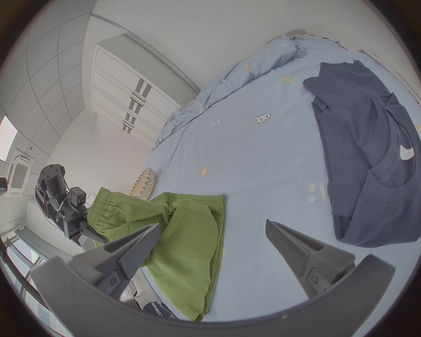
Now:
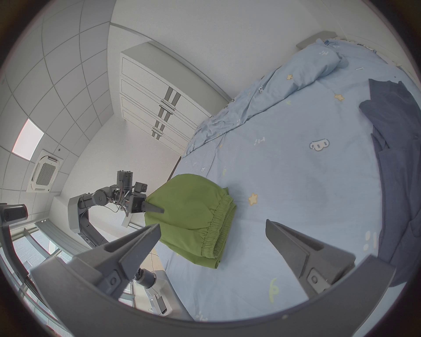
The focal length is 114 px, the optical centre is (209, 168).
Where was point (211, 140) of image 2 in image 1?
[178, 129]
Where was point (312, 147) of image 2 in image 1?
[255, 121]
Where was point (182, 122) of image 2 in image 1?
[153, 114]
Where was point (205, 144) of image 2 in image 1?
[172, 134]
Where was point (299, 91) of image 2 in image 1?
[255, 80]
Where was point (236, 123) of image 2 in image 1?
[199, 111]
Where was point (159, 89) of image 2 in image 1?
[131, 80]
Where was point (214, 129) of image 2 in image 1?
[181, 118]
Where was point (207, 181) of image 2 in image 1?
moved
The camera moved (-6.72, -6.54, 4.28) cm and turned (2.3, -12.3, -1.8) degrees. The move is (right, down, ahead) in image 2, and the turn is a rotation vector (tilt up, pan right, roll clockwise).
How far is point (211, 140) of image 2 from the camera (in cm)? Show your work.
Same point in image 1: (178, 129)
Lens distortion: small
With the camera's turn undone = (178, 129) rotated by (-2.3, 12.3, 1.8) degrees = (205, 135)
Parallax in x = 205 − 211 = -6 px, too small to triangulate
Estimated depth ≈ 91.1 cm
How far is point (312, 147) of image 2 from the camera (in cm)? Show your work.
Same point in image 1: (255, 121)
Lens distortion: too large to triangulate
Estimated depth ≈ 23.3 cm
